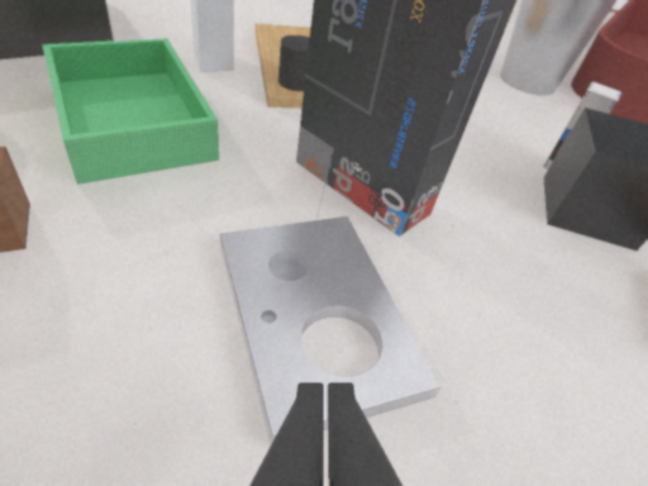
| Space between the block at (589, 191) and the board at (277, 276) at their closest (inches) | 5.0 |
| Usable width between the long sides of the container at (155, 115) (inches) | 2.9 |
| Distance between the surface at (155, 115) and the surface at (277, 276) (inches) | 6.2 |
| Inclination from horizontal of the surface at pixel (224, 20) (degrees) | 90 |
